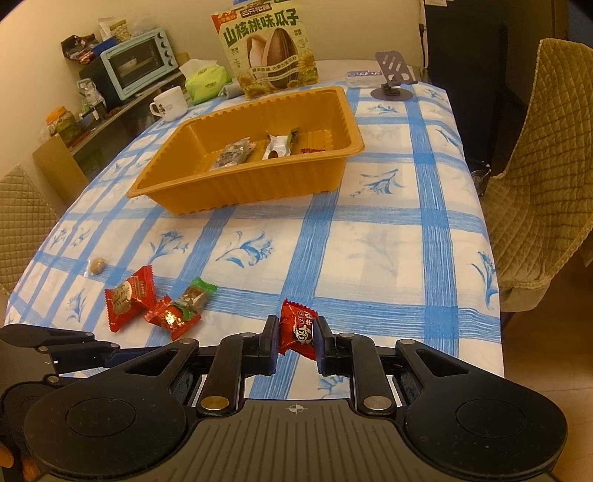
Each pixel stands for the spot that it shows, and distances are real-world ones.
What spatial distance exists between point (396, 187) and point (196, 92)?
2.274 ft

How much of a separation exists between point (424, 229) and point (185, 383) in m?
0.240

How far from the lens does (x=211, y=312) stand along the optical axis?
0.779 feet

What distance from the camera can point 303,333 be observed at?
12.6cm

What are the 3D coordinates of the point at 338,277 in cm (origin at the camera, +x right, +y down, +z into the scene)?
(3.6, 1.8, 23.2)

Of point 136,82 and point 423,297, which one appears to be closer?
point 423,297

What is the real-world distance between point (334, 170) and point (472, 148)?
912 millimetres

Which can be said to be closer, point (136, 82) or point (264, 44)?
point (264, 44)

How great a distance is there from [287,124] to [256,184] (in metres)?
0.174

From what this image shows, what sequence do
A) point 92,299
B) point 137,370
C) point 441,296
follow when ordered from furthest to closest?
point 92,299
point 441,296
point 137,370

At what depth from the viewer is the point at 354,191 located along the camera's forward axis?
0.980 ft

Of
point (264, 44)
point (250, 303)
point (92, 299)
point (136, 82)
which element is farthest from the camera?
point (136, 82)

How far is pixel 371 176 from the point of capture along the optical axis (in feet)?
1.014

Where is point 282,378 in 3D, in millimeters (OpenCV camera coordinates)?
(-10, 89, 189)

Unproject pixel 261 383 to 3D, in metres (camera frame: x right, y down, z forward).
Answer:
(-0.025, 0.093, 0.189)

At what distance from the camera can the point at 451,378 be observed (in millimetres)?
61

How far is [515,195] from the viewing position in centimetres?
63.5

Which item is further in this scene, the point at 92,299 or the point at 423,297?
the point at 92,299

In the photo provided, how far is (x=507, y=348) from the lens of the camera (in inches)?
28.08

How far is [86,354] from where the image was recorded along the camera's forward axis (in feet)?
0.502

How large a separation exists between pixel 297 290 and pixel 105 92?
1.430 meters

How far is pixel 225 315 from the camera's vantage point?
0.232 meters

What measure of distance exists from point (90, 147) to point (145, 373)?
1.620 meters
